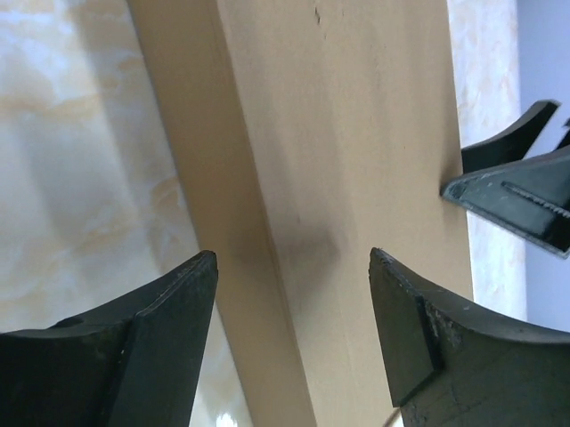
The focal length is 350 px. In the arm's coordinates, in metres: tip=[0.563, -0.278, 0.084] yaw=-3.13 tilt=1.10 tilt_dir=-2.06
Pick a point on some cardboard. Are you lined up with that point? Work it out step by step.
Cardboard: at (345, 82)
Going straight down, the gripper lands at: (291, 258)
Gap right in the picture ≈ 0.019 m
Gap up in the picture ≈ 0.078 m
Picture right, in the arm's axes = (cos(yaw), sin(yaw)) = (cos(-3.13), sin(-3.13)) = (-1.000, -0.012)
Picture up, in the arm's axes = (-sin(yaw), cos(yaw)) = (0.012, -1.000)
Move = gap right · picture right + gap up · picture up = 0.019 · (-1.000, -0.012) + 0.078 · (0.012, -1.000) = (-0.018, -0.078) m
Target = tip + move = (0.563, -0.278) + (-0.018, -0.078) = (0.545, -0.356) m
Length of the move = √((-0.018)² + (-0.078)²) = 0.080 m
Lined up (within 0.02 m)? 0.080 ≥ 0.02, so no
